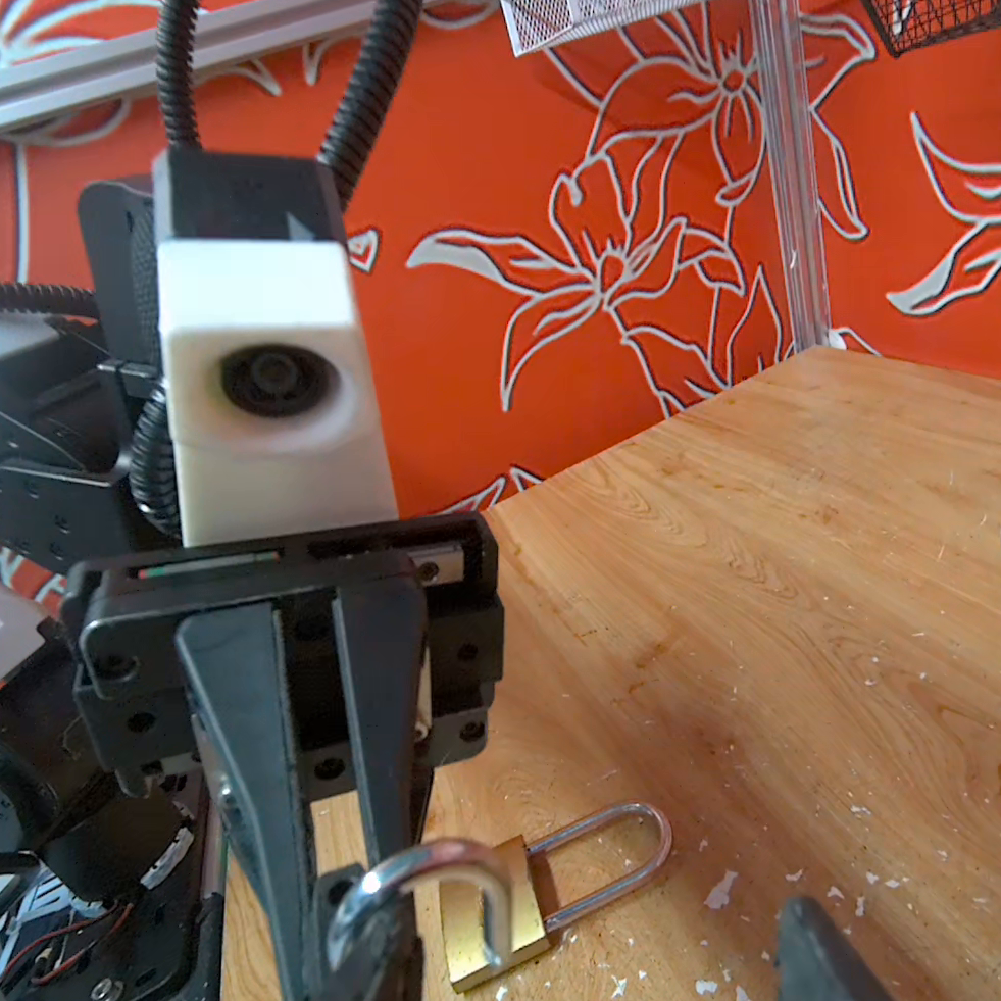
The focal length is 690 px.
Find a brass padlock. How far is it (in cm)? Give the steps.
Pixel: (462, 912)
Opposite edges: (446, 949), (656, 808)
Size in the image = sqrt((656 - 446)^2 + (949 - 808)^2) = 253 px
Actual size ≈ 11.6 cm
Distance from the camera = focal length * actual size / size in the image = 690 * 11.6 / 253 = 31.6 cm
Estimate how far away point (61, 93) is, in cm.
51.5
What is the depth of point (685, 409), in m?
0.85
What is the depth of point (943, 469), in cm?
53.7
